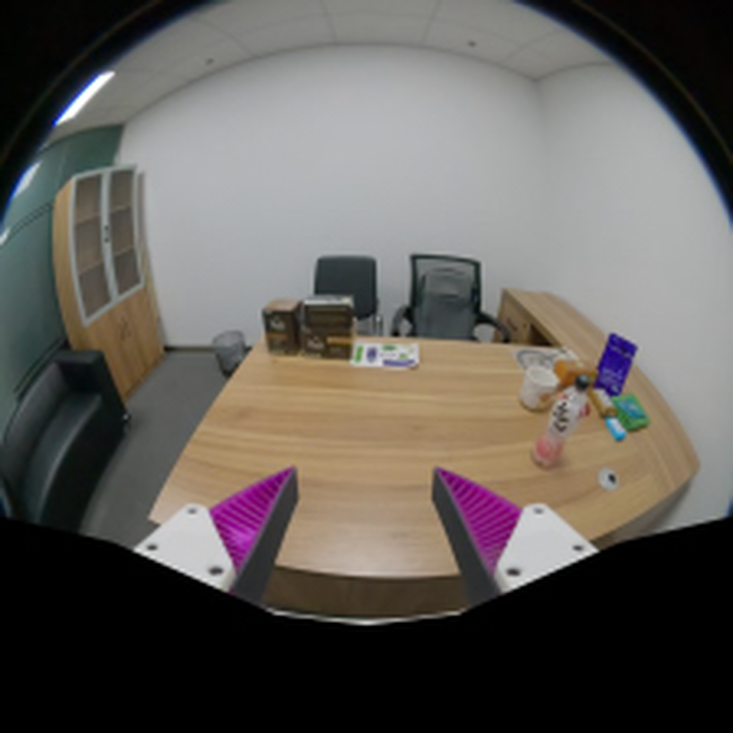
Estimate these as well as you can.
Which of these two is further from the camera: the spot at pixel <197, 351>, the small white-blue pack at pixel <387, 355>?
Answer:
the spot at pixel <197, 351>
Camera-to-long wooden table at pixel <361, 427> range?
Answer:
0.60 m
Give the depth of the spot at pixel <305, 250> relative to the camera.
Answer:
1.80 m
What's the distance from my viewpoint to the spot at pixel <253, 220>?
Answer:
1.68 m
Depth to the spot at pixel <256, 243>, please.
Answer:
1.77 m
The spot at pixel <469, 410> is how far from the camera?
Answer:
0.65 m
